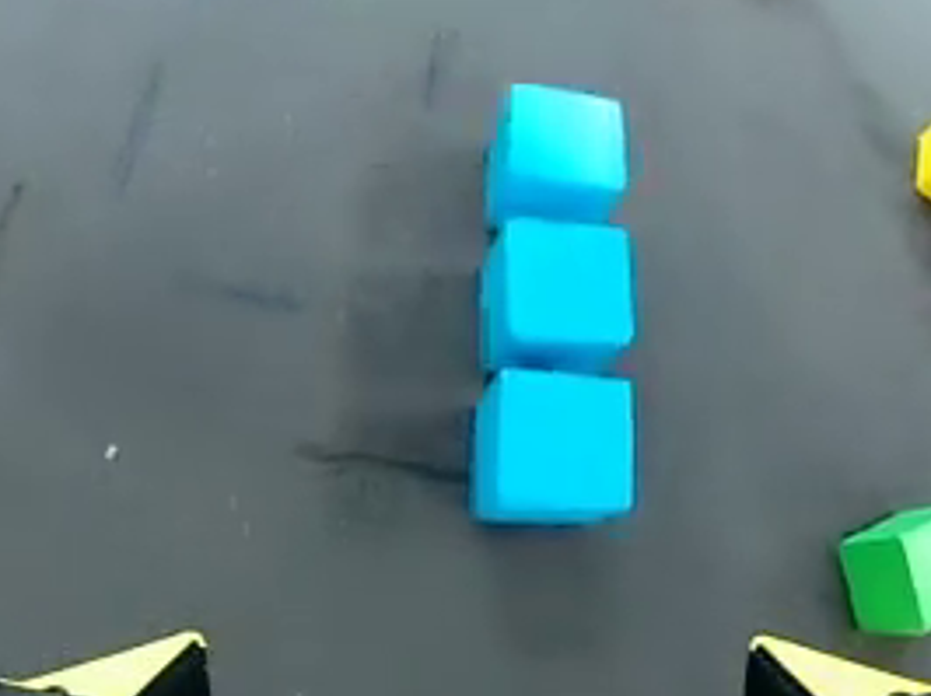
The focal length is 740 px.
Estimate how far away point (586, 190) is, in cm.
18.1
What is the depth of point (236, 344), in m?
0.182
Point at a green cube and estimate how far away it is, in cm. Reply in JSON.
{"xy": [911, 564], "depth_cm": 16.8}
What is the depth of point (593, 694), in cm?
17.3
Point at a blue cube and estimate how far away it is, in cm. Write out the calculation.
Position in the image: (554, 435)
Opposite edges: (553, 375), (553, 526)
Size in pixels = 526 − 375 = 151 px
Real size ≈ 3.3 cm
Depth = focal length × real size ÷ size in pixels = 740 × 3.3 ÷ 151 = 16.2 cm
